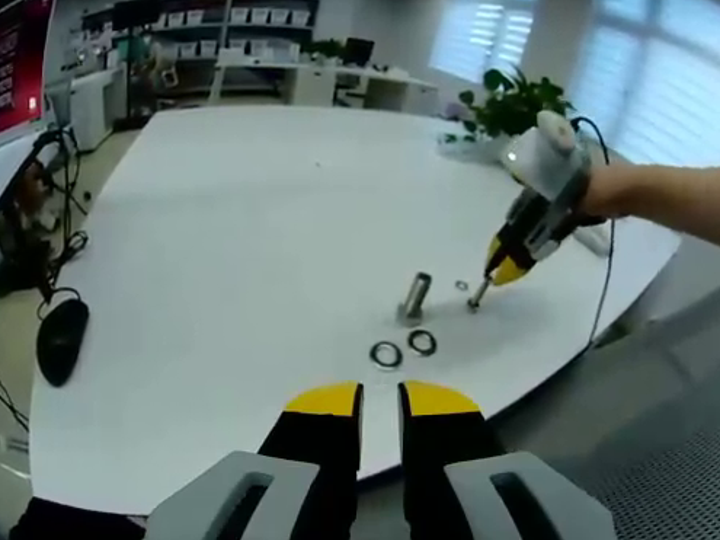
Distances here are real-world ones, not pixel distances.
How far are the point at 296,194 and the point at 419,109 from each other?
3343 millimetres

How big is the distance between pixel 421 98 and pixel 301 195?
3.32 m

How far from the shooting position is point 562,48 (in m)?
1.90

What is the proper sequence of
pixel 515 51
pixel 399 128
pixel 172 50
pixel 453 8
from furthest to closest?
pixel 172 50, pixel 453 8, pixel 515 51, pixel 399 128

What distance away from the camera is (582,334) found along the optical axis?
387 mm

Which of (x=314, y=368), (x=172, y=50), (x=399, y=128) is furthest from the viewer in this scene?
(x=172, y=50)

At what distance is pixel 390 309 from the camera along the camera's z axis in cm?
37.7

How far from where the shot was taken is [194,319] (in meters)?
0.31

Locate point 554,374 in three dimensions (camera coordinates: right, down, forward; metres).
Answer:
(0.251, 0.143, 0.329)

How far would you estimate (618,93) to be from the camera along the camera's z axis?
1556mm

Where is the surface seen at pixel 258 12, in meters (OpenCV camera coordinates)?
(-1.796, -4.210, 3.586)

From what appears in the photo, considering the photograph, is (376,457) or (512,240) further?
(512,240)

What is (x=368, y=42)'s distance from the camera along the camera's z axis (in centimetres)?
314.0

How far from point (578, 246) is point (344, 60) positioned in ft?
12.20

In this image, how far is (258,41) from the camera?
3947 millimetres

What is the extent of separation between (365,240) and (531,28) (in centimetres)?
347.6

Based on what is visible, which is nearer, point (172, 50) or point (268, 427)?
point (268, 427)

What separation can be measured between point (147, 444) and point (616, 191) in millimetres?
514

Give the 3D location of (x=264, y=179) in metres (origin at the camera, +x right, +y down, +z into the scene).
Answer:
(-0.192, -0.175, 0.571)

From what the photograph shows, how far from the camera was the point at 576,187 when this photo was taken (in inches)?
9.39

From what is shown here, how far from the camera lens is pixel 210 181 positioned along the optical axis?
1.755ft

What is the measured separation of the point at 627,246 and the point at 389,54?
17.926ft

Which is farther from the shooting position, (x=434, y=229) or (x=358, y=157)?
(x=358, y=157)
